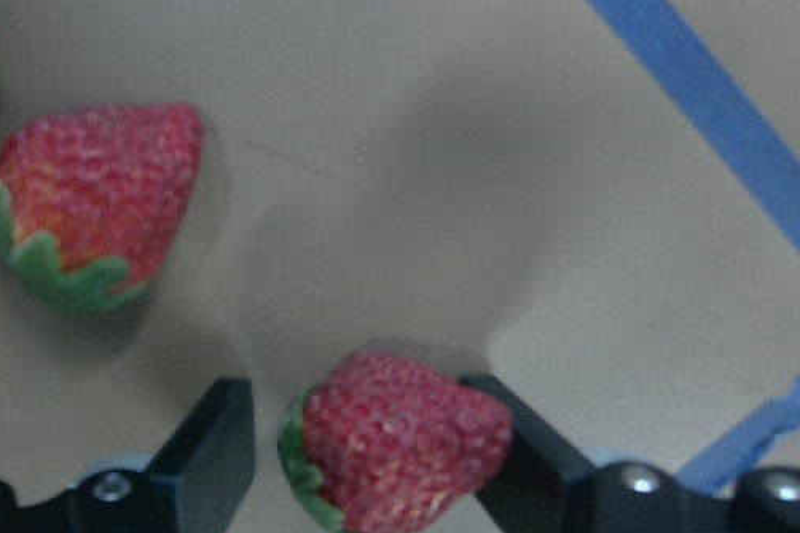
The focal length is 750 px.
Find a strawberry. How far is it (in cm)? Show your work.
Position in the image: (388, 441)
Opposite edges: (310, 511), (458, 385)
Size in the image = sqrt((458 - 310)^2 + (511 - 385)^2) = 194 px
Actual size ≈ 3.2 cm
Distance = focal length * actual size / size in the image = 750 * 3.2 / 194 = 12.4 cm
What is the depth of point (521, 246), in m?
0.137
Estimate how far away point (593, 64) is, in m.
0.129
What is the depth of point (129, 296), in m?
0.119
